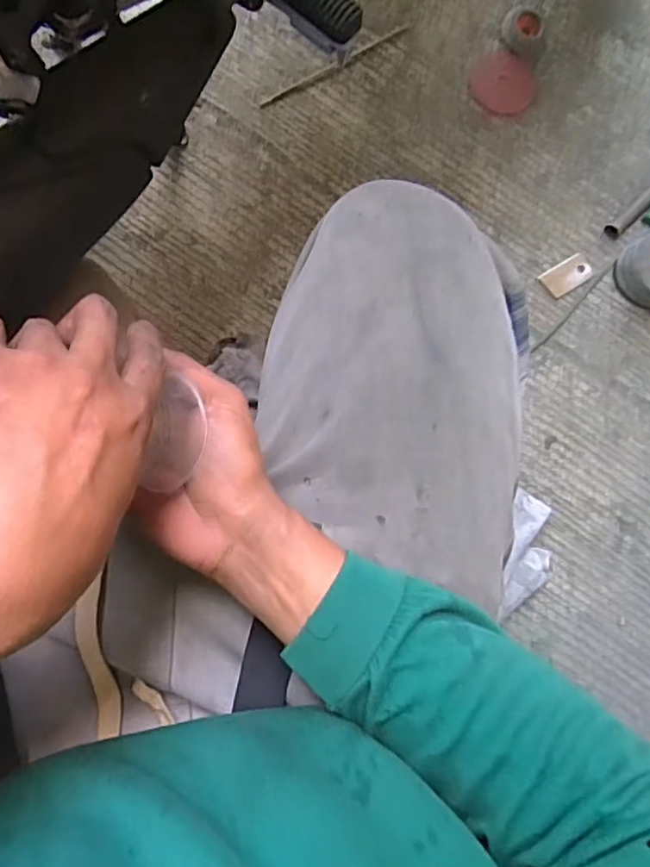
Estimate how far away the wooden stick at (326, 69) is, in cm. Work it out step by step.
Edges: (260, 108), (409, 26)
Real span: about 23.8 cm
Span in pixels = sqrt((409 - 260)^2 + (108 - 26)^2) = 170 px
Focal length: about 610 px
Depth = focal length * real span / span in pixels = 610 * 23.8 / 170 = 85.4 cm
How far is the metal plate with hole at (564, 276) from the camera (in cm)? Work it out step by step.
Edges: (544, 289), (588, 262)
Real span: about 7.2 cm
Span in pixels = sqrt((588 - 544)^2 + (289 - 262)^2) = 52 px
Depth = focal length * real span / span in pixels = 610 * 7.2 / 52 = 84.5 cm
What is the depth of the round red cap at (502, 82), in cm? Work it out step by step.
Edges: (502, 47), (502, 116)
Real span: about 9.9 cm
Span in pixels = 116 - 47 = 69 px
Depth = focal length * real span / span in pixels = 610 * 9.9 / 69 = 87.5 cm
